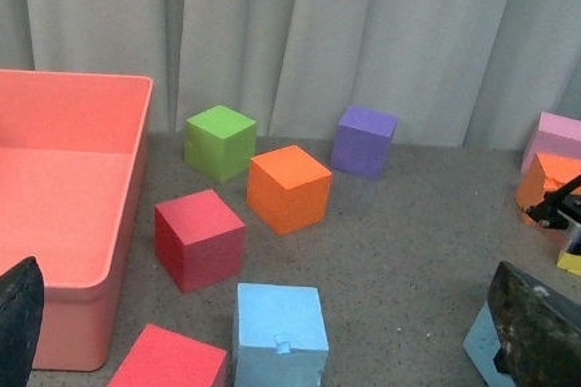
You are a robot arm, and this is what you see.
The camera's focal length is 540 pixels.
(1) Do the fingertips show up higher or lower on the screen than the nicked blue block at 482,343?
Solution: The fingertips are higher in the photo.
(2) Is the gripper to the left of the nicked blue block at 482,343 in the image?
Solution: Yes.
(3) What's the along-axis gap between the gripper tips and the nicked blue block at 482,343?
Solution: Something like 8.4 in.
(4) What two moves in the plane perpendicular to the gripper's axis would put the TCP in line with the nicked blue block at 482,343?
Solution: It's 7.9 in to the right and 9.8 in down in the gripper's frame.
